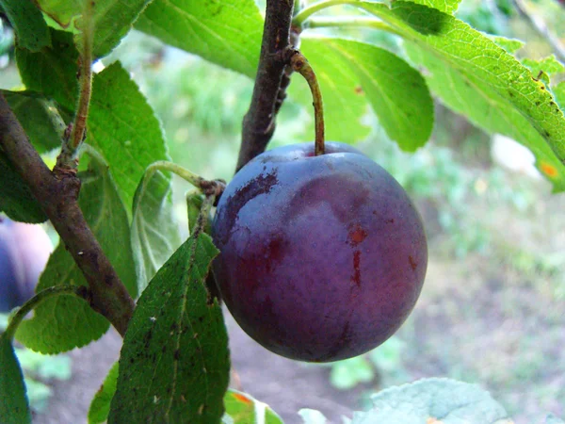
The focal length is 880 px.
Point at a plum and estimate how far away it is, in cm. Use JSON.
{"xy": [317, 252], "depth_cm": 15.5}
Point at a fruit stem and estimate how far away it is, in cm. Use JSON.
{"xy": [315, 96], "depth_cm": 16.7}
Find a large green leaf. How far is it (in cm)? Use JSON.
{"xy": [61, 269], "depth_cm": 19.6}
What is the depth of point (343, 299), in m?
0.16
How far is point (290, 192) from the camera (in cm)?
15.9
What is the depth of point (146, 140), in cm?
20.1
